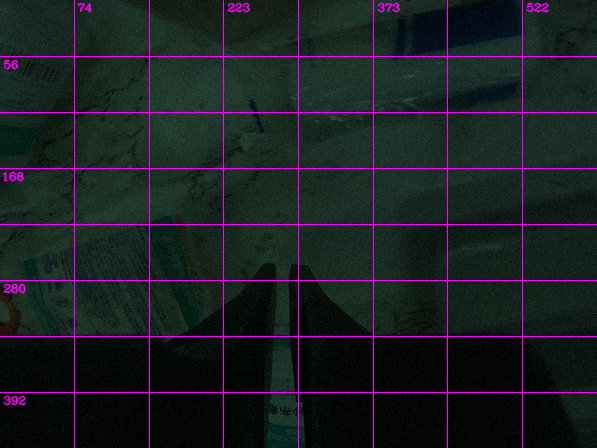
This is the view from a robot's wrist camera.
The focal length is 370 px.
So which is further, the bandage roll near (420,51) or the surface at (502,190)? The surface at (502,190)
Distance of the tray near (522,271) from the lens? 166 mm
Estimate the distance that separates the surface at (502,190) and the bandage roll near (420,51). 75 mm
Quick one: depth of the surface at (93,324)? 178 mm
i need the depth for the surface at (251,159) 160 mm
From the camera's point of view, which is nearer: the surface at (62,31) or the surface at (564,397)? The surface at (62,31)
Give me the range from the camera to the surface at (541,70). 140 mm
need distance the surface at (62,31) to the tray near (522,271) 207 mm
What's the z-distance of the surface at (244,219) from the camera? 169 mm
